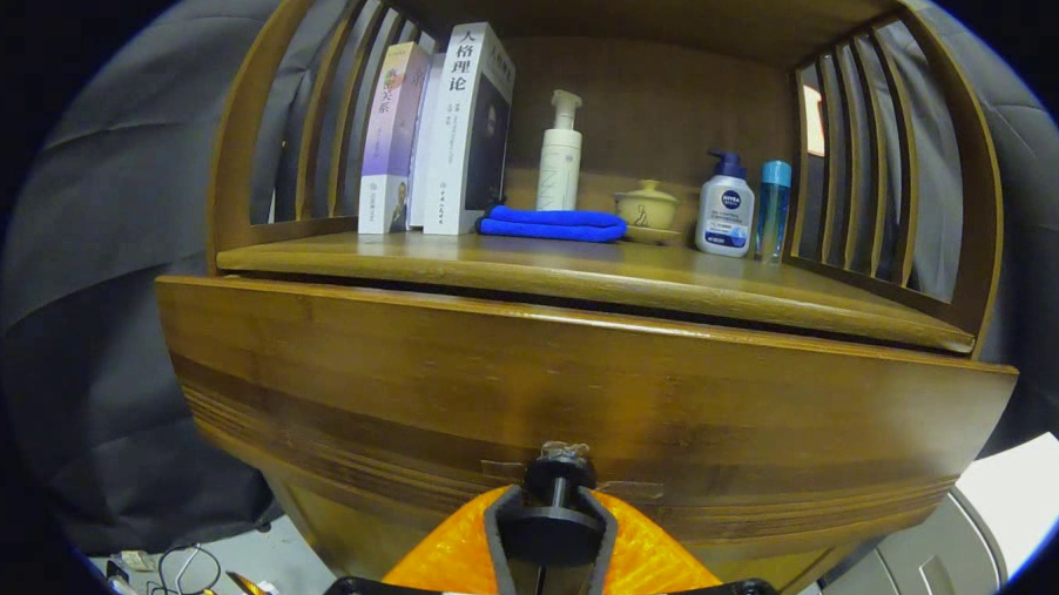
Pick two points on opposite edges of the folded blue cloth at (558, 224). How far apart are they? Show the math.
Actual size ≈ 13.6 cm
Endpoints: (479, 220), (626, 228)
Apparent size = √((626 − 479)² + (228 − 220)²) = 147 px
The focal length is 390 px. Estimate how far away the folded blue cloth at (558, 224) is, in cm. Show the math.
Distance from the camera = focal length × actual size / apparent size = 390 × 13.6 / 147 = 36.1 cm
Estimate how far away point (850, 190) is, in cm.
29.3
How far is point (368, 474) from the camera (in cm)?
18.4
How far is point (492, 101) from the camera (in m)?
0.33
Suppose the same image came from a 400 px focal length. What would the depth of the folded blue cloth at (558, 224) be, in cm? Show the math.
Distance from the camera = focal length × actual size / apparent size = 400 × 13.6 / 147 = 37.0 cm
